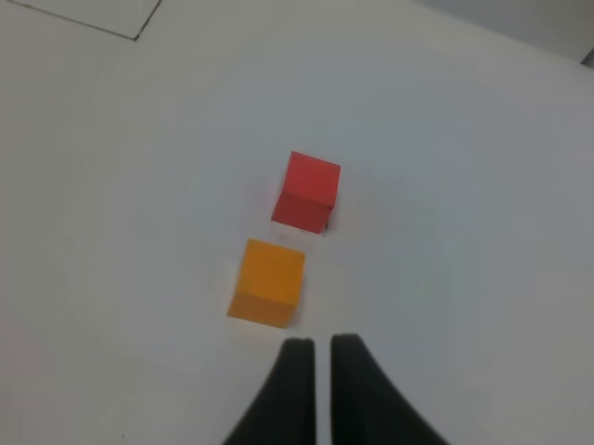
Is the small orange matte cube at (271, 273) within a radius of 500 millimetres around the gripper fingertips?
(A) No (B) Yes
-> (B) Yes
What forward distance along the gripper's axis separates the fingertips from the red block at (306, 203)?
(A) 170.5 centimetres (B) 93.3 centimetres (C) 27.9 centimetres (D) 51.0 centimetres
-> (C) 27.9 centimetres
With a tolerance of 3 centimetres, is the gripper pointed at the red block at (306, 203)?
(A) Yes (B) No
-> (B) No
